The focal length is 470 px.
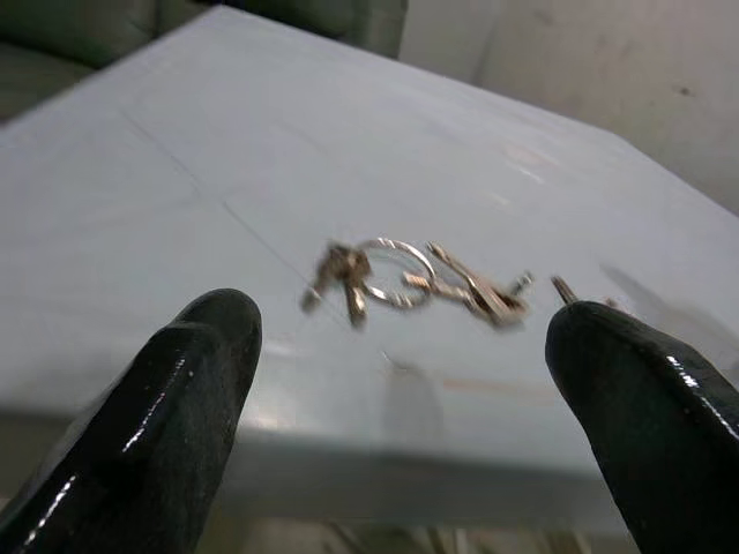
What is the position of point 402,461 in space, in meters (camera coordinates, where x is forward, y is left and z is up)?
(0.150, -0.007, -0.059)

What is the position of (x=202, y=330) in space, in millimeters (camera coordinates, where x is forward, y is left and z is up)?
(77, 29, -9)

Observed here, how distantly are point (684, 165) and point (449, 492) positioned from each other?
38.52 inches

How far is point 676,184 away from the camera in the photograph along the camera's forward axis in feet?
2.361

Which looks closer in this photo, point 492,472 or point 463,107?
point 492,472

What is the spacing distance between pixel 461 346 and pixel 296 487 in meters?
0.090

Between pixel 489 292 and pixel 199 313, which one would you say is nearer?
pixel 199 313

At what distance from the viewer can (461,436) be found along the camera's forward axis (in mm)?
162

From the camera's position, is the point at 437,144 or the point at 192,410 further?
the point at 437,144

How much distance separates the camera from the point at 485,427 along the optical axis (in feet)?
0.555

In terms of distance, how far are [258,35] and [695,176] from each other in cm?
80.5

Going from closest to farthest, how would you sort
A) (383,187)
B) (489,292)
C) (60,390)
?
(60,390), (489,292), (383,187)

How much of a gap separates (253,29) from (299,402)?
2.211 ft

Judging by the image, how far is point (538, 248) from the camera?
32.2 cm

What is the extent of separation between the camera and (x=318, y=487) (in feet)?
0.492

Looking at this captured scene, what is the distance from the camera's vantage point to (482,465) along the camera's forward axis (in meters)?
0.157

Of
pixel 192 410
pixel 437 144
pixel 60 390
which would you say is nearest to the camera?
pixel 192 410

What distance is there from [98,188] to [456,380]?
0.588 ft

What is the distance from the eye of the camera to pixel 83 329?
0.477ft

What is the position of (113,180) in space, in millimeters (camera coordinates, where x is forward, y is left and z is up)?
(222, 126, 44)

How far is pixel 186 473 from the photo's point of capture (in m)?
0.066

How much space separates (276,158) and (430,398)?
0.660 ft

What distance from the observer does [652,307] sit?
0.302m
